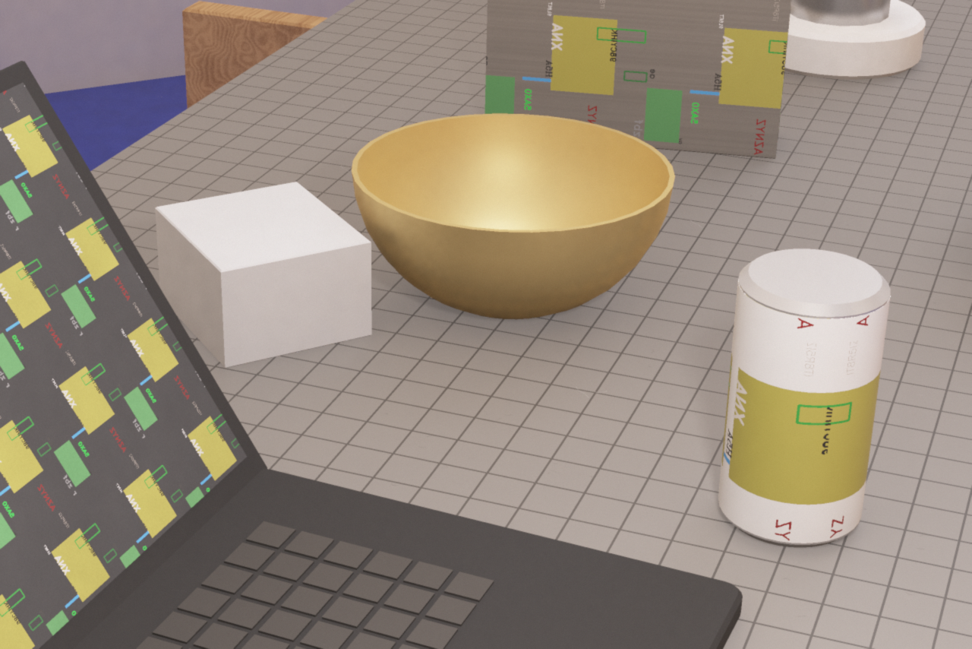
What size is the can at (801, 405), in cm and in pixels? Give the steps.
Real size ≈ 13.4 cm
Endpoints: (788, 546), (817, 250)
Apparent size = √((817 − 788)² + (546 − 250)²) = 297 px
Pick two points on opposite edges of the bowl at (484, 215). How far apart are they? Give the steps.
Real size ≈ 16.5 cm
Endpoints: (361, 212), (663, 220)
Apparent size = √((663 − 361)² + (220 − 212)²) = 302 px
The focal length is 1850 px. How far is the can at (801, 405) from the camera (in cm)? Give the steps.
Distance = focal length × real size ÷ apparent size = 1850 × 13.4 ÷ 297 = 83.5 cm
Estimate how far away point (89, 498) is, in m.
0.769
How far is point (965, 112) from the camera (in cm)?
137.3
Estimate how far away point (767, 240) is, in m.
1.149
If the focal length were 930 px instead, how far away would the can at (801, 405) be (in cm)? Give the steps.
Distance = focal length × real size ÷ apparent size = 930 × 13.4 ÷ 297 = 42.0 cm
